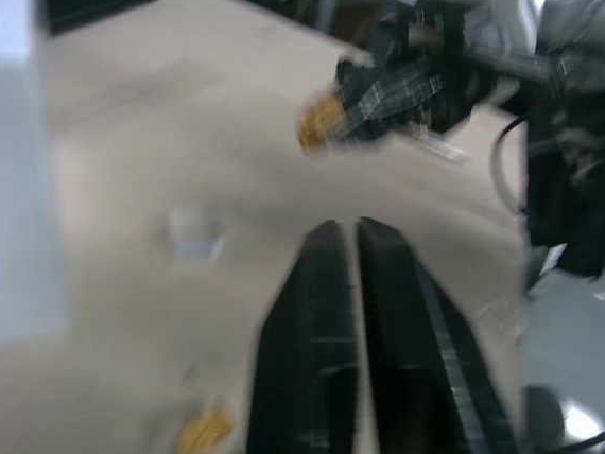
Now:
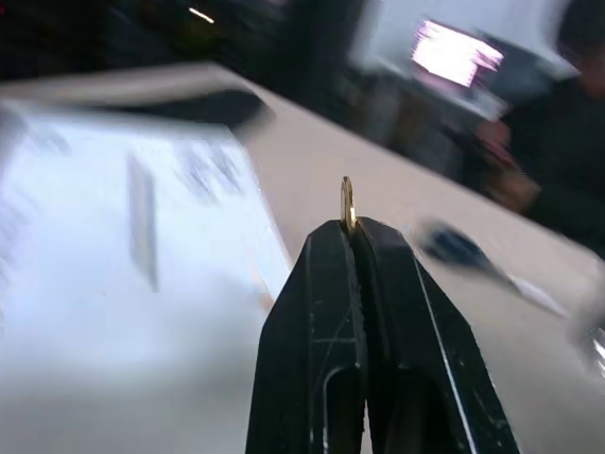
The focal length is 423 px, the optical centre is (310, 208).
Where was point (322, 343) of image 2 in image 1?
on the gripper
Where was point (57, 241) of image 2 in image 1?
out of view
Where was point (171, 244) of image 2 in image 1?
out of view
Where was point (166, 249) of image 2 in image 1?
out of view
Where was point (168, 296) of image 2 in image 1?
out of view
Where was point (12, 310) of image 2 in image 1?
out of view
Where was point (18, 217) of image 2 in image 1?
out of view
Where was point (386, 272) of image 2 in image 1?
on the gripper
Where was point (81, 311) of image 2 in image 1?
out of view
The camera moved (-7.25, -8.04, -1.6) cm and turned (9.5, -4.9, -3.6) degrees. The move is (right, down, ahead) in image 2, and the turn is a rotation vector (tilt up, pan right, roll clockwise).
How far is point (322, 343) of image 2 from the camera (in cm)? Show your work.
In image 1: it moves with the camera, so can't triangulate
Estimated depth ≈ 5.9 cm
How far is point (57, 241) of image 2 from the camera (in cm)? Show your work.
In image 1: out of view, so can't triangulate
Estimated depth ≈ 16.0 cm
